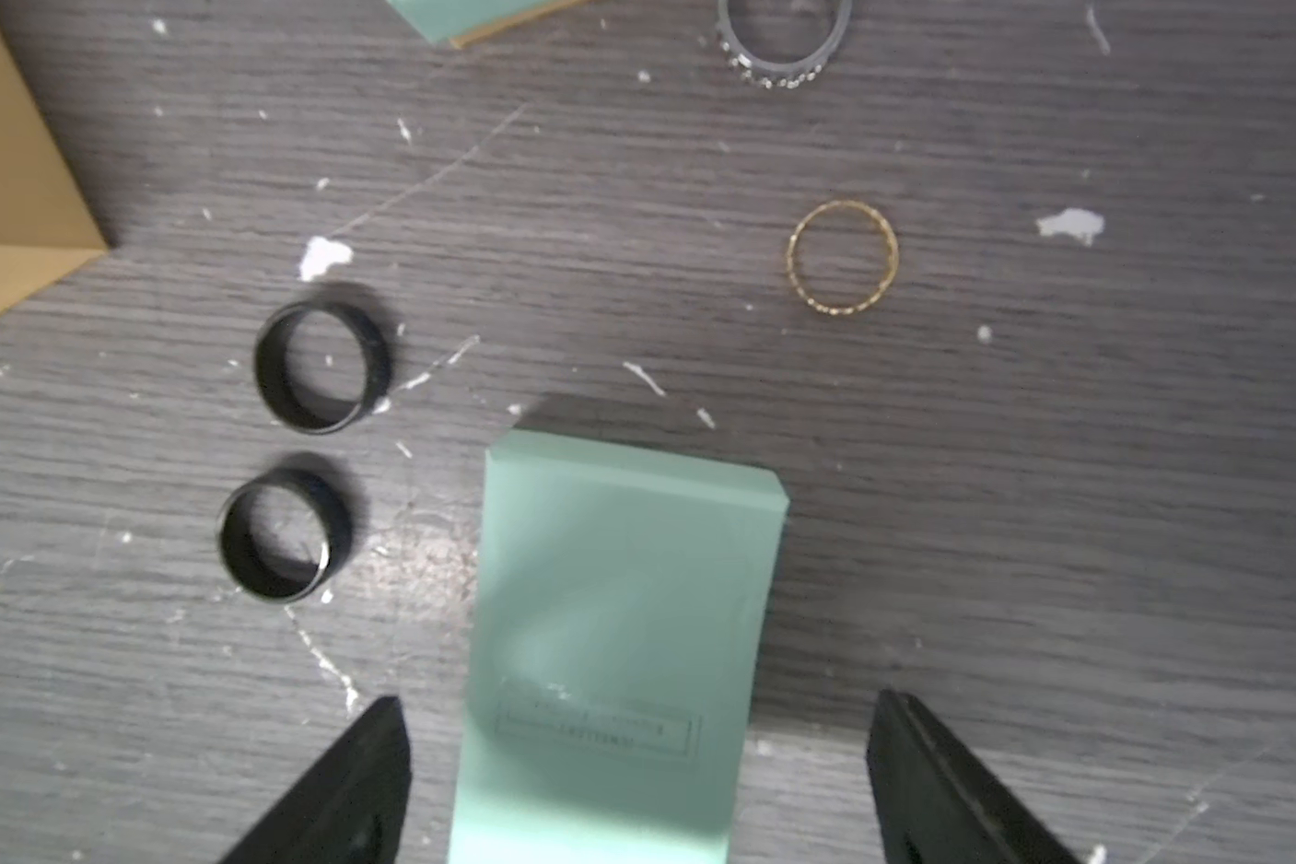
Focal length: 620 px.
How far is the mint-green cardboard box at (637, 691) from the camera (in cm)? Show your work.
Actual size ≈ 4.5 cm
Opposite edges: (470, 664), (748, 709)
Size in pixels = √((748 - 470)² + (709 - 664)²) = 282 px
Depth = focal length · actual size / size in pixels = 620 · 4.5 / 282 = 9.9 cm
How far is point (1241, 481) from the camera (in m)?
0.11
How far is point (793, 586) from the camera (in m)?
0.12
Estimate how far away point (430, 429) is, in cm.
11.9
